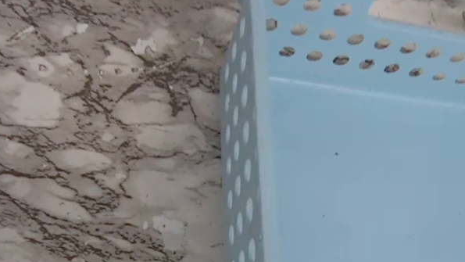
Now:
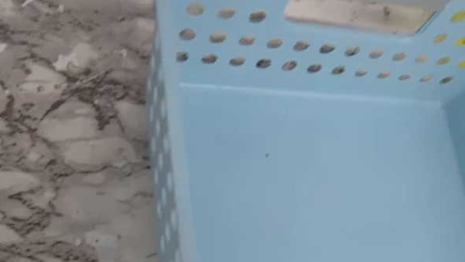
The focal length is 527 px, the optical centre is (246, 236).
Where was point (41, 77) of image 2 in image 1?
[119, 60]
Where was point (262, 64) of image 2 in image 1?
[339, 61]
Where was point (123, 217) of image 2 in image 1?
[190, 205]
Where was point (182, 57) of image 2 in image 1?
[265, 47]
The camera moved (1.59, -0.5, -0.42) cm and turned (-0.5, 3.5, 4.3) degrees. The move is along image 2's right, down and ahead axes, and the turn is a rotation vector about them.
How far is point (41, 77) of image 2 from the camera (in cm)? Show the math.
Same point in image 1: (119, 60)
Lens distortion: small, but non-square pixels can throw off triangulation
Depth by eye ~ 25.2 cm
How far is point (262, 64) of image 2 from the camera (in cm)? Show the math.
Same point in image 1: (339, 61)
Lens distortion: small, but non-square pixels can throw off triangulation
Depth by eye ~ 27.5 cm
